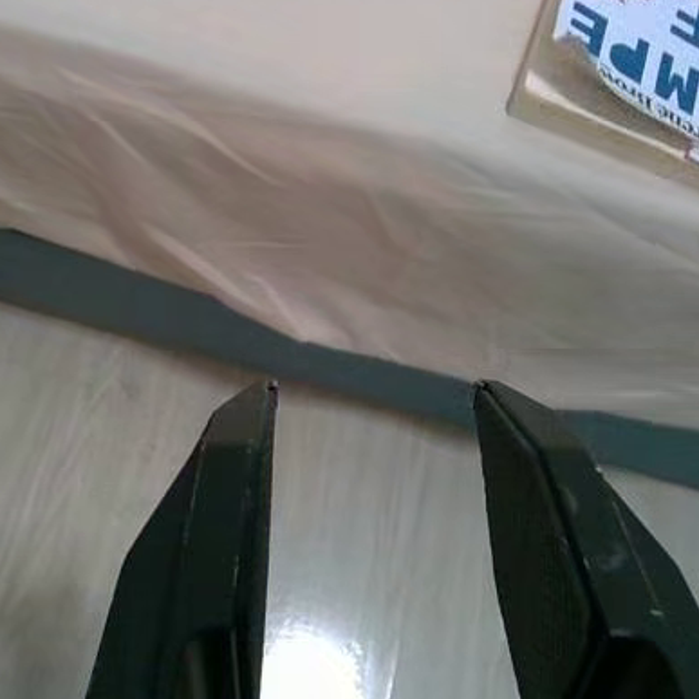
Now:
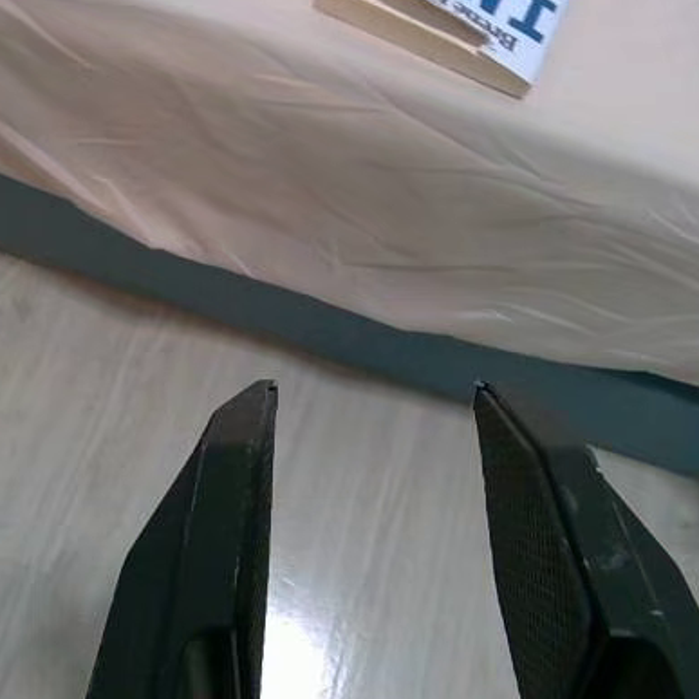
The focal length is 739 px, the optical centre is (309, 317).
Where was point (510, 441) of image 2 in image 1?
on the gripper
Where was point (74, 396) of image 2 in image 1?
hidden
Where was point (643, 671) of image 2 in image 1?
on the gripper
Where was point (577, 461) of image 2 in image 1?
on the gripper
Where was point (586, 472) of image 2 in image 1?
on the gripper
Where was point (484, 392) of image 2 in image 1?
on the gripper
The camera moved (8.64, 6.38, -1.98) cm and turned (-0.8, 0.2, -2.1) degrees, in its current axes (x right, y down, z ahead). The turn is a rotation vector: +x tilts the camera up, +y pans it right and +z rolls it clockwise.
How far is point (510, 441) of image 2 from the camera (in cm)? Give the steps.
Match in image 1: it moves with the camera, so can't triangulate
Depth ≈ 9.4 cm
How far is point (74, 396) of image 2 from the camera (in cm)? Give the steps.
Match in image 1: hidden, so can't triangulate
Depth ≈ 75.0 cm
